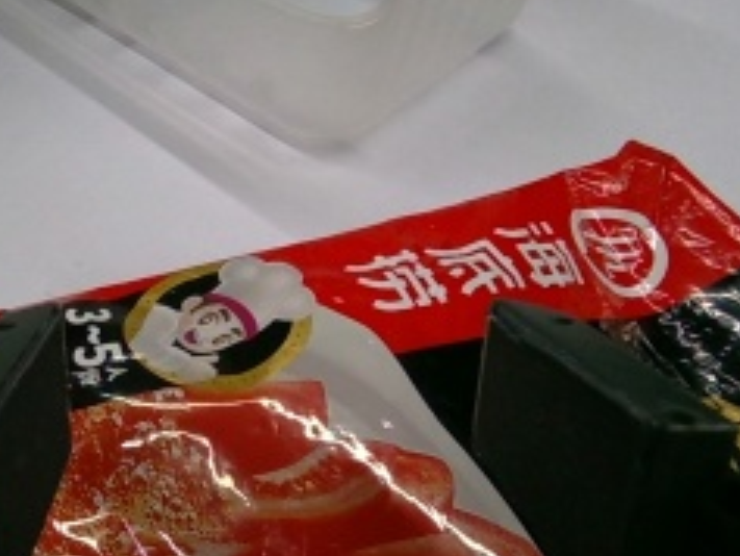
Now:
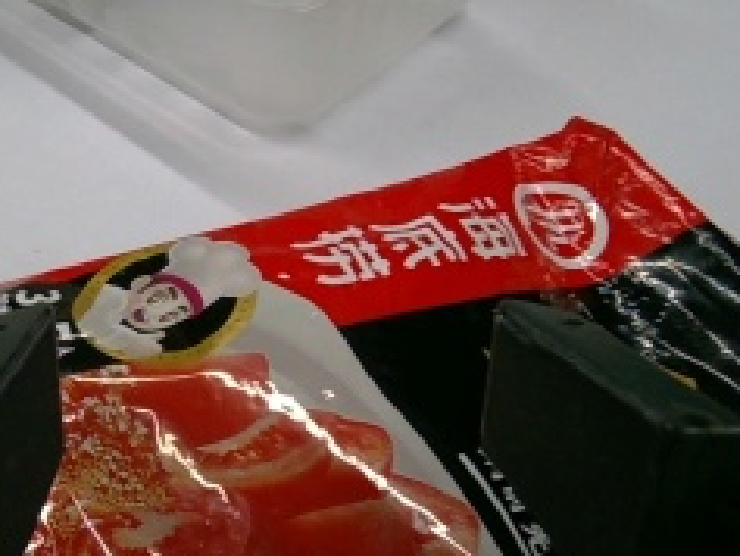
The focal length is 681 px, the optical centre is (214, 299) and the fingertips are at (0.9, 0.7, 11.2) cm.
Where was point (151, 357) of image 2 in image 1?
[205, 381]
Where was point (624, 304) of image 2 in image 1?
[686, 335]
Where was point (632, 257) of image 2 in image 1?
[694, 288]
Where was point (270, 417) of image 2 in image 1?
[326, 446]
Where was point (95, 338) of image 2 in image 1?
[147, 360]
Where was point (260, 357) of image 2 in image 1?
[316, 384]
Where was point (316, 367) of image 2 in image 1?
[374, 395]
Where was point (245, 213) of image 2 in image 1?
[293, 234]
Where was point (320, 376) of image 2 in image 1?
[377, 405]
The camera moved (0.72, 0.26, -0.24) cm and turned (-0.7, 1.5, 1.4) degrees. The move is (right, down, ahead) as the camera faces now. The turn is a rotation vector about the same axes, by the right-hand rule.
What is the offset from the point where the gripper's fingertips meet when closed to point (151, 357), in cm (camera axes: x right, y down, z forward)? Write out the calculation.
In image 1: (205, 381)
Lens distortion: small
Corrected for the turn = (205, 381) rotated by (0.7, -1.5, -1.4) degrees = (189, 373)
Disparity in x = 189 − 151 = 38 px
Pixels from centre = 189 − 214 = -25 px
Depth = (focal length × move right − pixels from centre × move ahead) ÷ disparity = (681 × 0.72 − (-25) × (-0.24)) ÷ 38 = (490.32 − 6) ÷ 38 = 484.32 ÷ 38 = 12.7 cm
Right of the camera = (x − centre x) × depth ÷ focal length = (151 − 214) × 12.7 ÷ 681 = -1.2 cm
Down from the camera = (y − centre y) × depth ÷ focal length = (357 − 299) × 12.7 ÷ 681 = 1.1 cm
From the fingertips = (right, down, depth) − fingertips = (-1.2, 1.1, 12.7) − (0.9, 0.7, 11.2) = (-2.1, 0.4, 1.5) cm
If I closed now, would that point be between the fingertips? maybe
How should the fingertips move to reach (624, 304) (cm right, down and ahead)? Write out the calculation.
In image 1: (686, 335)
Lens distortion: small
Corrected for the turn = (686, 335) rotated by (0.7, -1.5, -1.4) degrees = (660, 315)
Disparity in x = 660 − 624 = 36 px
Pixels from centre = 660 − 214 = 446 px
Depth = (focal length × move right − pixels from centre × move ahead) ÷ disparity = (681 × 0.72 − 446 × (-0.24)) ÷ 36 = (490.32 − (-107.04)) ÷ 36 = 597.36 ÷ 36 = 16.6 cm
Right of the camera = (x − centre x) × depth ÷ focal length = (624 − 214) × 16.6 ÷ 681 = 10.0 cm
Down from the camera = (y − centre y) × depth ÷ focal length = (304 − 299) × 16.6 ÷ 681 = 0.1 cm
From the fingertips = (right, down, depth) − fingertips = (10.0, 0.1, 16.6) − (0.9, 0.7, 11.2) = (9.1, -0.6, 5.4) cm
If I closed now, would that point be between the fingertips? no
